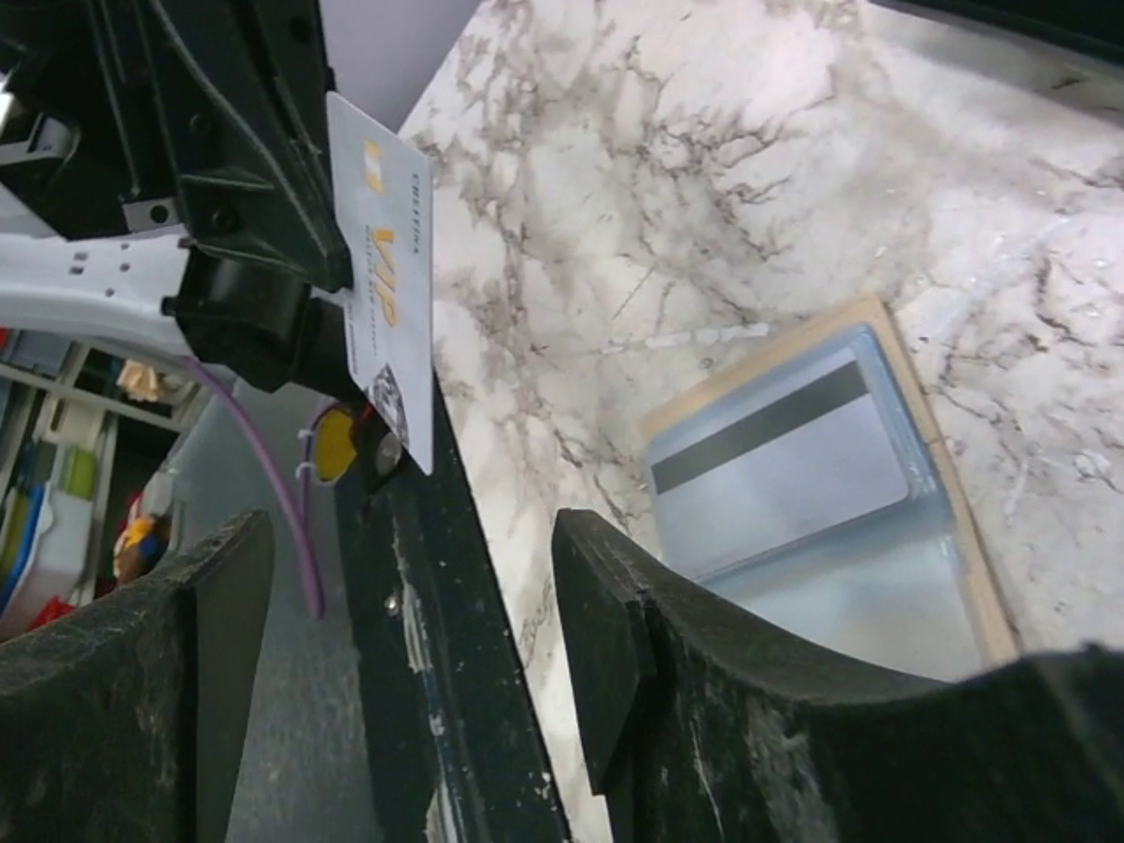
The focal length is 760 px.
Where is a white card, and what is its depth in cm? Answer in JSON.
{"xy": [380, 167], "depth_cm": 16.9}
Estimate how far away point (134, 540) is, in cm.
87.5
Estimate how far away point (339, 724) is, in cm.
45.1
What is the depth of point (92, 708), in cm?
7.0
